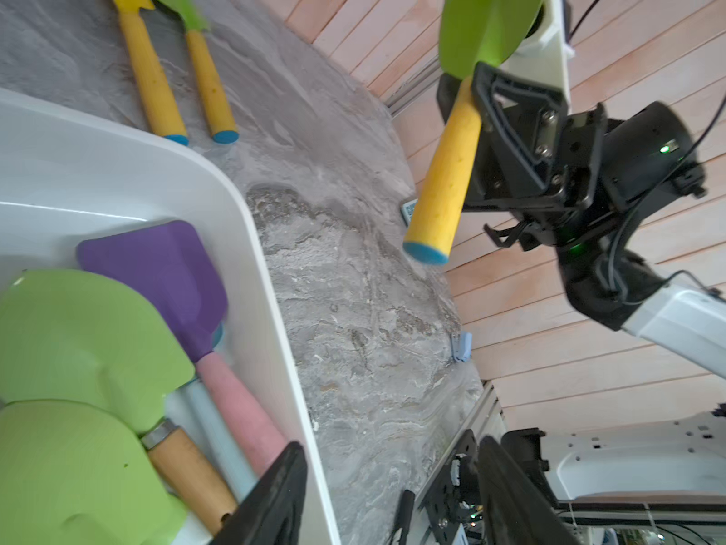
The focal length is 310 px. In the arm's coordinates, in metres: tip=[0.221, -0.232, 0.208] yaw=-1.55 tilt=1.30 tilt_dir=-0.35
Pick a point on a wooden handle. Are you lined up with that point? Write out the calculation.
Wooden handle: pixel (180, 462)
Going straight down, the gripper lands at: (158, 486)
Gap right in the image ≈ 0.005 m
Gap up in the image ≈ 0.012 m
Image right, in the arm's axes = (cos(yaw), sin(yaw)) = (cos(-1.55), sin(-1.55)) = (0.021, -1.000)
Image up, in the arm's axes = (-sin(yaw), cos(yaw)) = (1.000, 0.021)
Move = gap right × image right + gap up × image up = 0.005 × (0.021, -1.000) + 0.012 × (1.000, 0.021) = (0.012, -0.005) m
Target = tip + move = (0.221, -0.232) + (0.012, -0.005) = (0.233, -0.237) m
Distance to move = √(0.012² + (-0.005)²) = 0.013 m
Lined up (within 0.02 m)? 0.013 < 0.02, so yes
